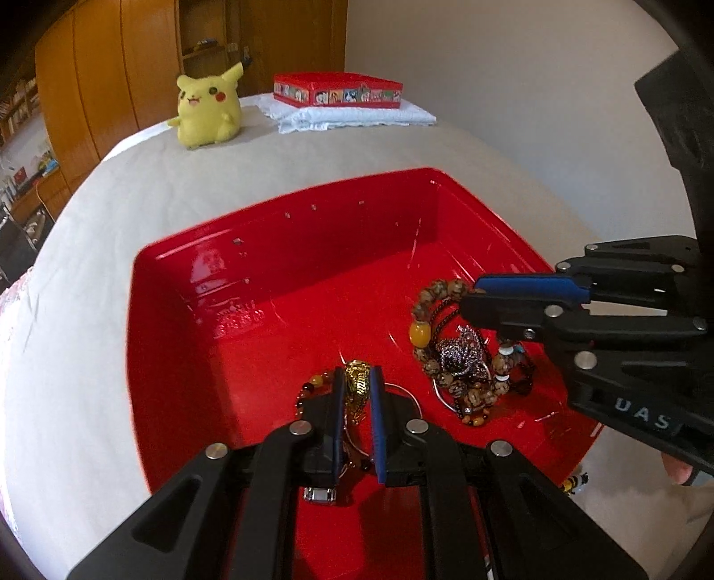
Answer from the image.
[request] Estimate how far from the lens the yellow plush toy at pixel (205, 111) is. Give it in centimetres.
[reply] About 32.2 cm.
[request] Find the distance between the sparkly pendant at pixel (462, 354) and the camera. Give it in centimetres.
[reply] Around 17.2 cm.
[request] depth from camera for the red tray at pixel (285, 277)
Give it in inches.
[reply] About 8.4 in.
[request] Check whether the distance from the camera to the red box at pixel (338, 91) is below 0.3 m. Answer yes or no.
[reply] no
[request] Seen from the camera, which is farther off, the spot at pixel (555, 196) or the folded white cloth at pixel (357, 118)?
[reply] My answer is the folded white cloth at pixel (357, 118).
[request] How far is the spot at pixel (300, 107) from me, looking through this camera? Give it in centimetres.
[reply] Maybe 45.0 cm.
